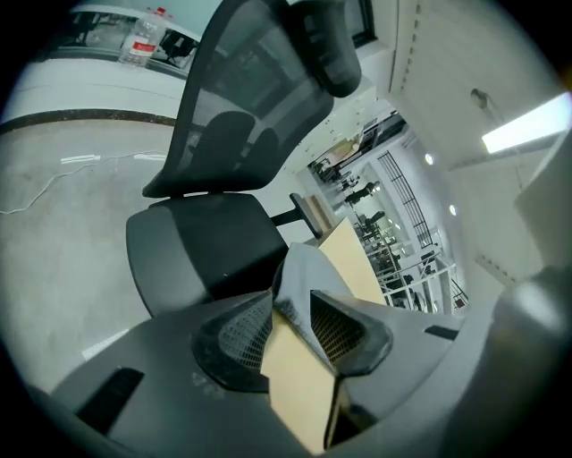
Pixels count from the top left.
[request] The point at x=284, y=127 — depth?
[reply] 0.38 m.
[request] What's the depth of the point at x=310, y=233 in this frame?
[reply] 2.09 m.
[request] Need depth of the point at x=309, y=102 from the camera.
[reply] 0.34 m.
[request] How far is the point at x=310, y=233 from the point at x=284, y=127?
[reply] 1.79 m.
